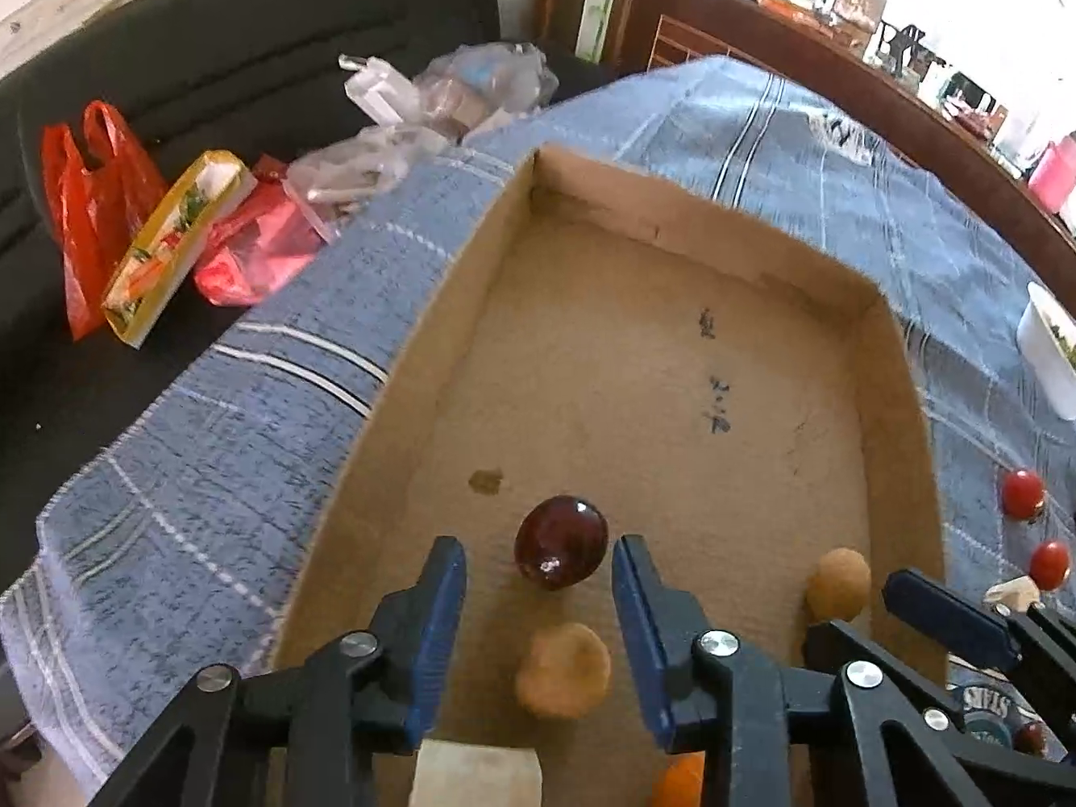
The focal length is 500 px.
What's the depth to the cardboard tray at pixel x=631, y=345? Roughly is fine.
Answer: ~20 cm
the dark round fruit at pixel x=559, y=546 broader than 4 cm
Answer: no
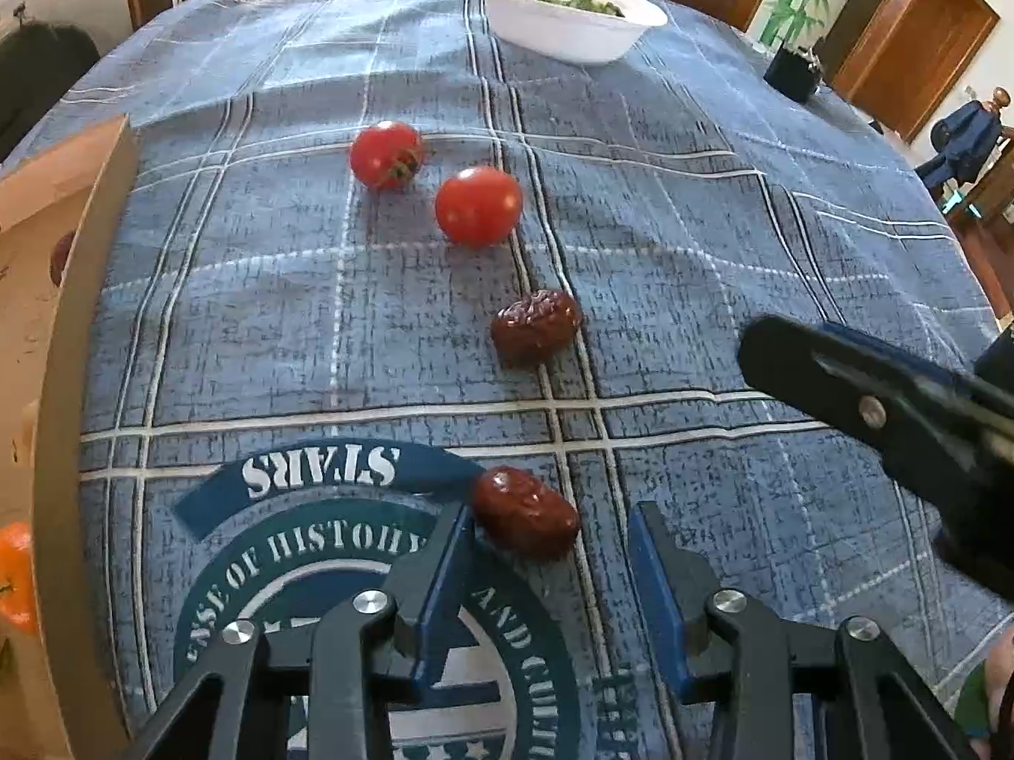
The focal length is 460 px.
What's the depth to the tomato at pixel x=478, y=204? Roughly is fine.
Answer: ~16 cm
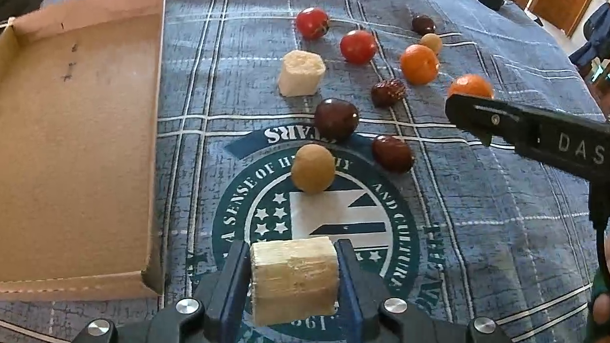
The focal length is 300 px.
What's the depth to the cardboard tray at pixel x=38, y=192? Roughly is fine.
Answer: ~15 cm
